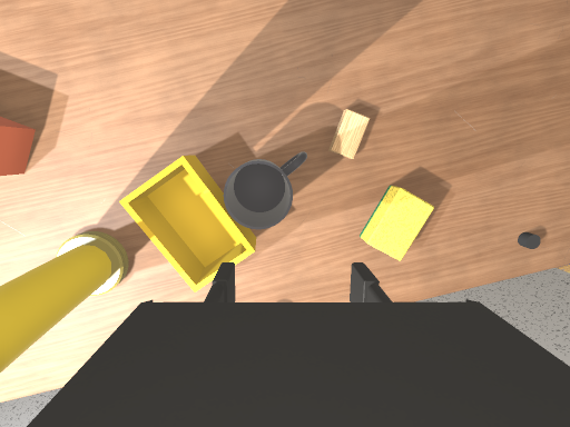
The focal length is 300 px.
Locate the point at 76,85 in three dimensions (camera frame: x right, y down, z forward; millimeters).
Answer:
(-268, -165, 390)

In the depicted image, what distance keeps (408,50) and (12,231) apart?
1.952ft

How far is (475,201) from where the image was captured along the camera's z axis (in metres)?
0.46

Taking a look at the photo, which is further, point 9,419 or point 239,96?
point 9,419

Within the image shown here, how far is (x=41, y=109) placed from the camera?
393mm

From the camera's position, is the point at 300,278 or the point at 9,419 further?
the point at 9,419

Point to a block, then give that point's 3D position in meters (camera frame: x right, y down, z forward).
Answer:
(349, 133), at (0.085, -0.106, 0.405)

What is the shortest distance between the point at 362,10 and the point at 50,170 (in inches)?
18.27

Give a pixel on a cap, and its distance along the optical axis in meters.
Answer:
[529,240], 0.458 meters

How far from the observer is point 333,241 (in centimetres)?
45.5

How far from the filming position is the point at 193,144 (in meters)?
0.41

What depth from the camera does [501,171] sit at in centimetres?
45.1

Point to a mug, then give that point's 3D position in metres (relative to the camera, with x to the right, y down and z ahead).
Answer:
[261, 191], at (-0.034, -0.031, 0.429)

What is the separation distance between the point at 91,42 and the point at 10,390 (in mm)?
527

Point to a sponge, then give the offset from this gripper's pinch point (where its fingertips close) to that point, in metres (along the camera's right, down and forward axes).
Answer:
[396, 221], offset (0.148, -0.026, 0.251)

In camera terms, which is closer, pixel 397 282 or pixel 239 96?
pixel 239 96

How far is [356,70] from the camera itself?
0.41 metres

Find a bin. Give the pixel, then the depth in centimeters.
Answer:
(189, 221), 43.2 centimeters

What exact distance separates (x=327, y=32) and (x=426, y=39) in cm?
13.5

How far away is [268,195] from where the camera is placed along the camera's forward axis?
431 mm

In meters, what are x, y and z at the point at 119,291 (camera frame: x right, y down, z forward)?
(-0.244, 0.116, 0.448)

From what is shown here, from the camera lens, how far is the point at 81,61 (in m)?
0.39
